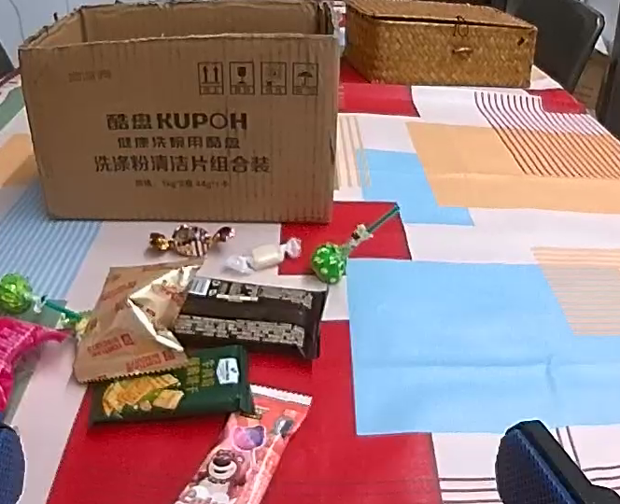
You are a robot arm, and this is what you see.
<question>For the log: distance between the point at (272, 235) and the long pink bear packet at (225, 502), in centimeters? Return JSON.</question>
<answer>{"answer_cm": 23.6}</answer>
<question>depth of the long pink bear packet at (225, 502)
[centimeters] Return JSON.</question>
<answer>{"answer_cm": 23.8}</answer>
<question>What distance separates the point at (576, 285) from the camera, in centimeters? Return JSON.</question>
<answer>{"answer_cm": 39.7}</answer>
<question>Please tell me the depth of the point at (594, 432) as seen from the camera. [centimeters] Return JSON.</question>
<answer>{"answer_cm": 28.6}</answer>
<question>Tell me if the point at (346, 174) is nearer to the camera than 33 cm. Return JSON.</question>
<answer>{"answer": false}</answer>
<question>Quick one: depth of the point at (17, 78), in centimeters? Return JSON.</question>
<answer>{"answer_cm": 76.4}</answer>
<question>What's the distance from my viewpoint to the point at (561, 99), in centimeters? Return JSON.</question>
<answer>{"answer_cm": 74.2}</answer>
